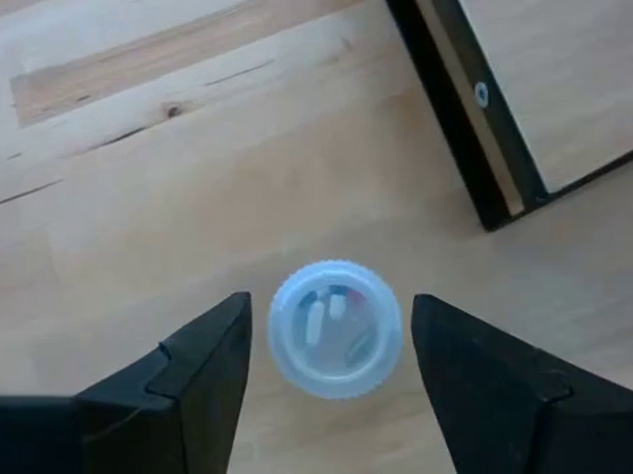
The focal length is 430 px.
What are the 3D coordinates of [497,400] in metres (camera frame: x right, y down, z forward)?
(0.030, 0.027, 0.071)

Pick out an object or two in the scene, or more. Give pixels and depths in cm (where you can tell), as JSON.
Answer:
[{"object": "shelf", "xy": [615, 79], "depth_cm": 11.1}, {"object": "upright pale bottle", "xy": [336, 327]}]

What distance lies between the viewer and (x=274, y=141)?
0.524 ft

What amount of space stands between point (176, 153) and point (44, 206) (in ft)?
0.179

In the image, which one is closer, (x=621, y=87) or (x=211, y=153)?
(x=621, y=87)

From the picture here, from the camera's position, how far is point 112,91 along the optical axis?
0.166 meters

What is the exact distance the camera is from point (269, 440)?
14.1cm

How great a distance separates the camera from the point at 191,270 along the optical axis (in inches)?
5.99

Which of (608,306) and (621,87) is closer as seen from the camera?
(621,87)

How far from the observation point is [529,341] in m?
0.144

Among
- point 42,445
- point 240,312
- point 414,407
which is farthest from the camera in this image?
point 414,407

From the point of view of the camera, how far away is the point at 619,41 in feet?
0.367

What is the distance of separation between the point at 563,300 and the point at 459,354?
3.31 inches

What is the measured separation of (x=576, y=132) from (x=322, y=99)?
8.6cm

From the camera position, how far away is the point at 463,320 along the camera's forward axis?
90mm

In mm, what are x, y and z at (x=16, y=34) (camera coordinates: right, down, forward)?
(-125, -84, 172)

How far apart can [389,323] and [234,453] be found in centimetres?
7.4

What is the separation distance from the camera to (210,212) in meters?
0.156
